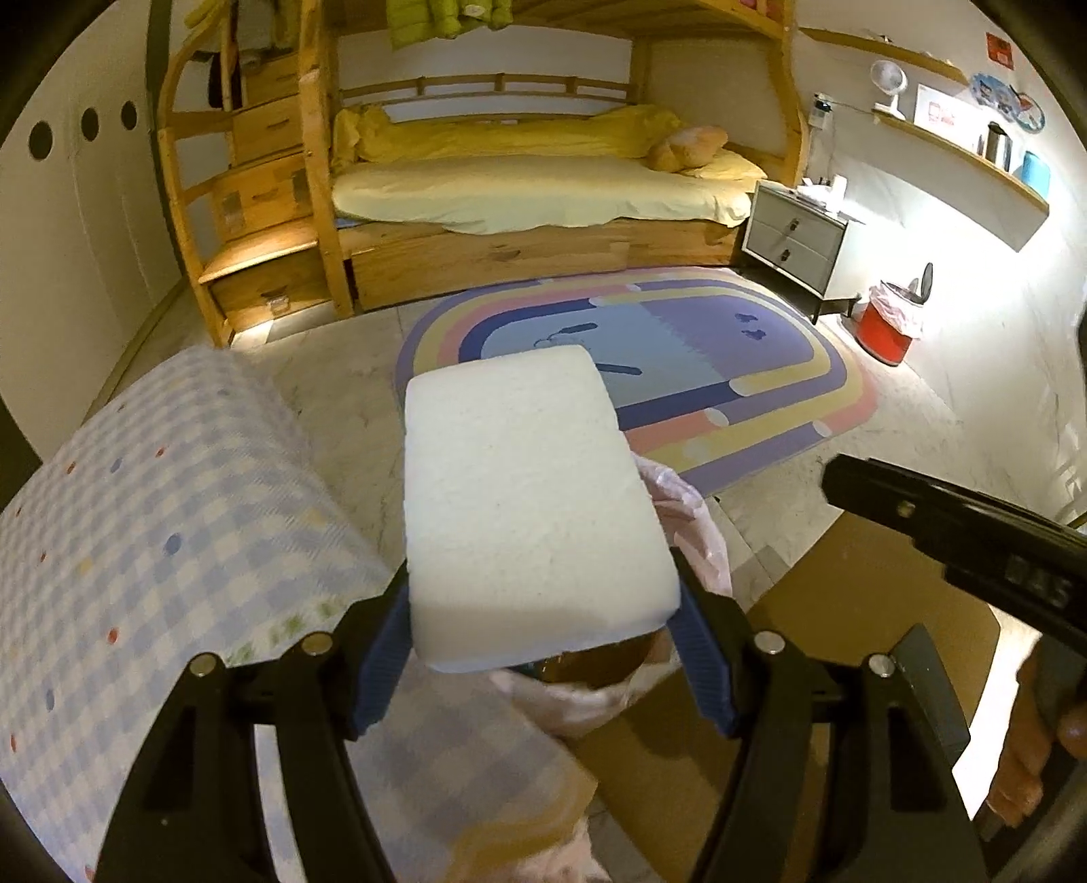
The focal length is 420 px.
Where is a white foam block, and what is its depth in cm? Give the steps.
Position in the image: (524, 503)
Edges: (405, 530), (645, 484)
Size in the image = √((645 − 405)² + (530 − 484)²) = 244 px
Physical size ≈ 6.8 cm
Distance from the camera = focal length × physical size ÷ size in the image = 420 × 6.8 ÷ 244 = 11.7 cm
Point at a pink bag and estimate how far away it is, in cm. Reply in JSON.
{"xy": [687, 517], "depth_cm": 38.2}
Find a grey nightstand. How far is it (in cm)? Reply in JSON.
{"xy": [795, 238], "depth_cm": 119.0}
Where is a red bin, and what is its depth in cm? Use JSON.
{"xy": [884, 329], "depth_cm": 110.9}
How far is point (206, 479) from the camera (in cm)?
19.5
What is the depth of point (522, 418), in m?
0.13
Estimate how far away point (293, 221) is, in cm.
110.3
